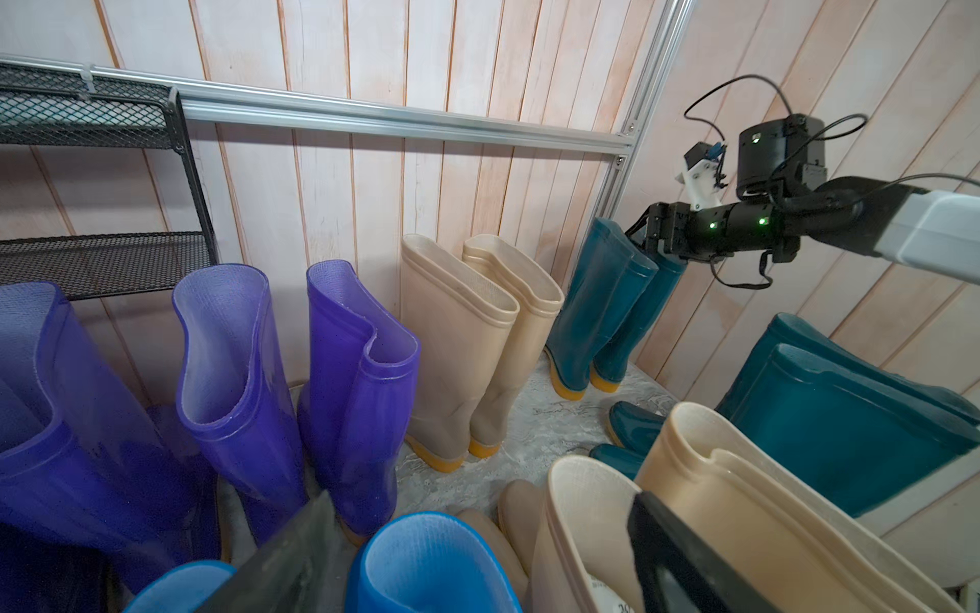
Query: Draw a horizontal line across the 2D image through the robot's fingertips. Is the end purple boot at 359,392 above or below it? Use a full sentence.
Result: The end purple boot at 359,392 appears above the robot's fingertips in the 2D image.
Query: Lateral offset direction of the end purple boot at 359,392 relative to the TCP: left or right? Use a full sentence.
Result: Relative to the gripper, the end purple boot at 359,392 is on the left.
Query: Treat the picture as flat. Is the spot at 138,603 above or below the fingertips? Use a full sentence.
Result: In the picture, the spot at 138,603 is below the fingertips.
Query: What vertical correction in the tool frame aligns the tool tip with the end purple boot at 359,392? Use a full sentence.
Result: In the gripper's own frame, the vertical correction needed to align with the end purple boot at 359,392 is 73 mm down.
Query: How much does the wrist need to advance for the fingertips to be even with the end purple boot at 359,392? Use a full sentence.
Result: The forward offset of the end purple boot at 359,392 from the gripper's fingertips along the gripper's pointing direction is 137 mm.
